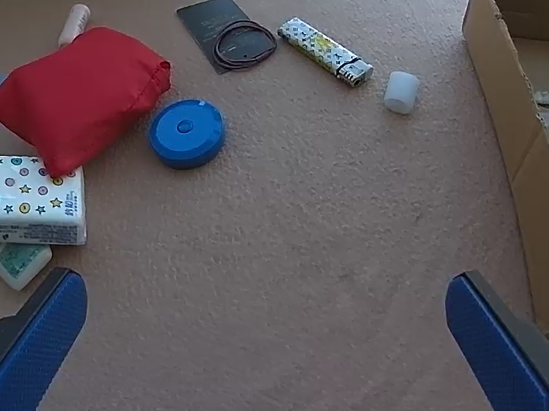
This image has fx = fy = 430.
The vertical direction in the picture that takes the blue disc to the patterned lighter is up.
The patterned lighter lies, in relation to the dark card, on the right side of it in the image.
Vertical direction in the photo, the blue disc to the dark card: up.
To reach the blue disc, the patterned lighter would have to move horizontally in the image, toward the left.
